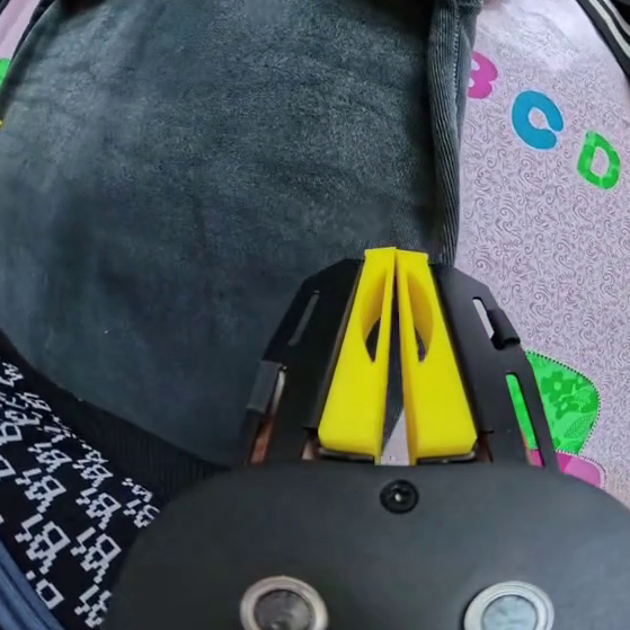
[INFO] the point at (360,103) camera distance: 16.9 cm
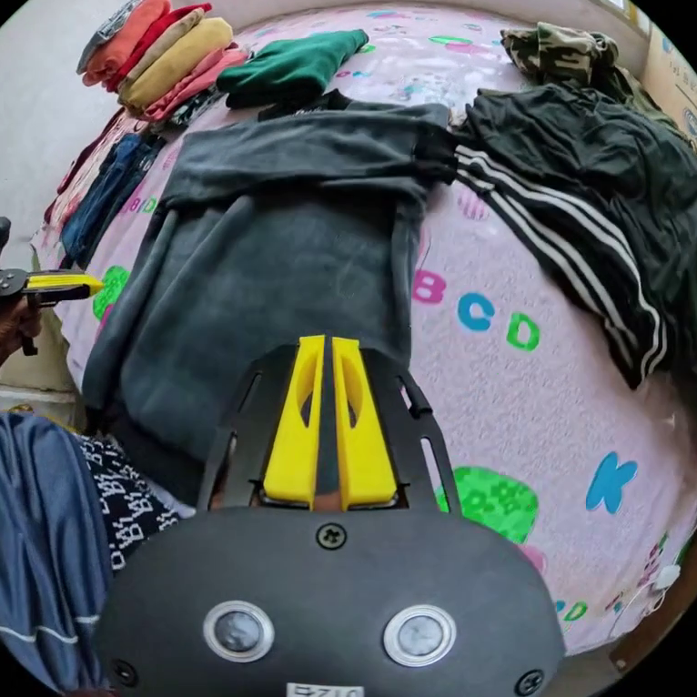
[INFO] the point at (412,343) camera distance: 28.4 cm
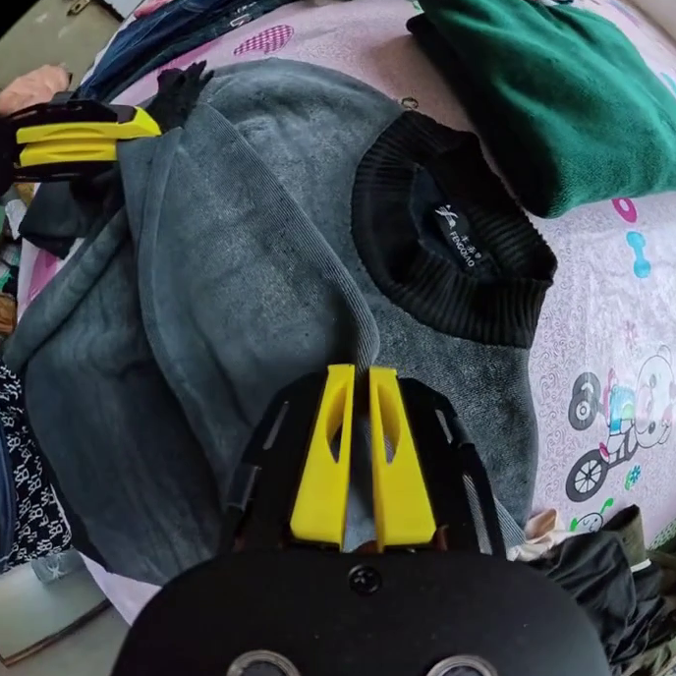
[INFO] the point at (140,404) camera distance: 25.9 cm
